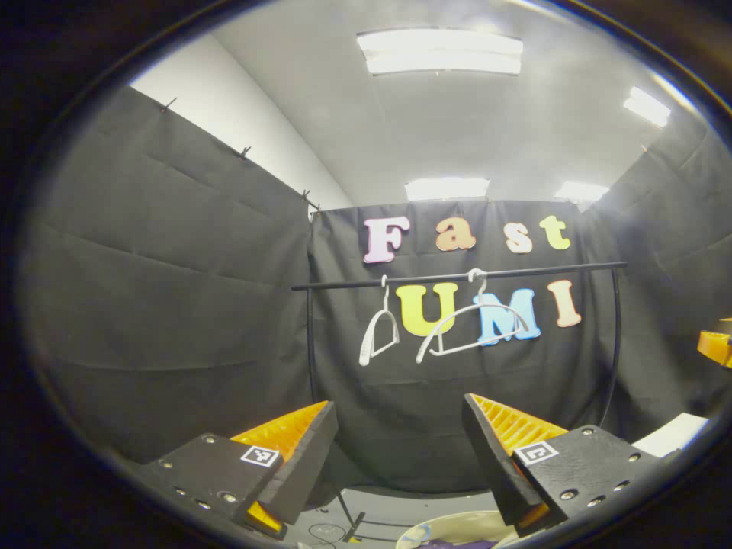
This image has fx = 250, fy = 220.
The range from the camera to the surface at [517, 134] is 174 centimetres.
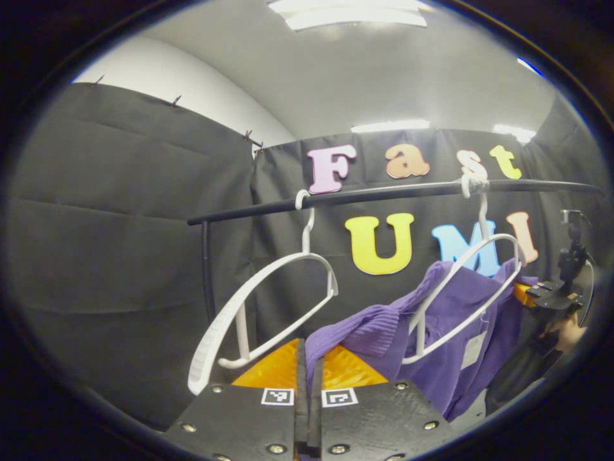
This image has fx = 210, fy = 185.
The range from the camera to the surface at [275, 95] is 174 centimetres.
